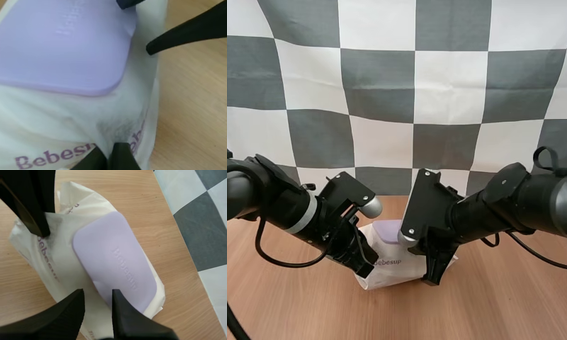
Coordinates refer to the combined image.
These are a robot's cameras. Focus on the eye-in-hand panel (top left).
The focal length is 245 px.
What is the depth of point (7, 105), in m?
0.108
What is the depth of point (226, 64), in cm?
25.9
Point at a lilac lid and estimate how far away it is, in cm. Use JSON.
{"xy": [57, 32], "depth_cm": 12.5}
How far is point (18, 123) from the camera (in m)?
0.108
